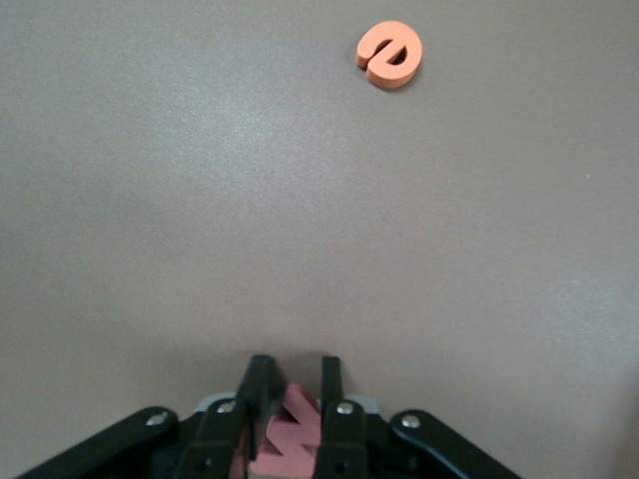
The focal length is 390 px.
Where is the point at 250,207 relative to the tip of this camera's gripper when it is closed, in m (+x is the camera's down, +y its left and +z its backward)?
(-0.074, 0.020, -0.001)

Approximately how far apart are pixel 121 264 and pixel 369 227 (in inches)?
4.20

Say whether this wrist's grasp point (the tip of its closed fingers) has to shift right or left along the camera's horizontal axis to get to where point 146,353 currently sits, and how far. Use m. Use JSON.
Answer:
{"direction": "left", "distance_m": 0.062}

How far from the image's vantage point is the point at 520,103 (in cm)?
16.9

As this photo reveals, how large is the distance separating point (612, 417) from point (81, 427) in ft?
0.72

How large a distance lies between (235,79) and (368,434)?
0.15m

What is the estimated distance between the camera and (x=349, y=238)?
16.4cm

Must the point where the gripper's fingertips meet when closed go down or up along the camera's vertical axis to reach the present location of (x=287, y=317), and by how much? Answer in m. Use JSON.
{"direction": "up", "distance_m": 0.028}

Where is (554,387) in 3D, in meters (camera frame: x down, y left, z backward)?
(0.061, -0.096, -0.159)

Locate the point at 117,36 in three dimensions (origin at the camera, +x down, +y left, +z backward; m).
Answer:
(-0.092, 0.092, -0.172)

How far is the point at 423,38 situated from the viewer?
0.563 feet

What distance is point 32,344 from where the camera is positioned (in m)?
0.16

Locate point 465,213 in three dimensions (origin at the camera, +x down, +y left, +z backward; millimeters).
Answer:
(-12, -61, -165)

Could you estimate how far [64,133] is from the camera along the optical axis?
168 mm

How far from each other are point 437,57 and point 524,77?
0.04 metres

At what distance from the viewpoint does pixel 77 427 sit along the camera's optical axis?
0.16 m

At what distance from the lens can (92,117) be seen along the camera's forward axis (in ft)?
0.55

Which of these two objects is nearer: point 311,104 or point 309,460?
point 309,460

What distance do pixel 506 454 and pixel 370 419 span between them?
7.7 centimetres

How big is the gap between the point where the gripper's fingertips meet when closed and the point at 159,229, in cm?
8.7

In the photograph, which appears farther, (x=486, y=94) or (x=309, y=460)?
(x=486, y=94)

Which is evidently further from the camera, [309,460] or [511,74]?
[511,74]

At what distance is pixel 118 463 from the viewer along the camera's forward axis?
95 mm

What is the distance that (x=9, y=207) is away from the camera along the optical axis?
16.5cm

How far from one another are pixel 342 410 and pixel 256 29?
0.16m
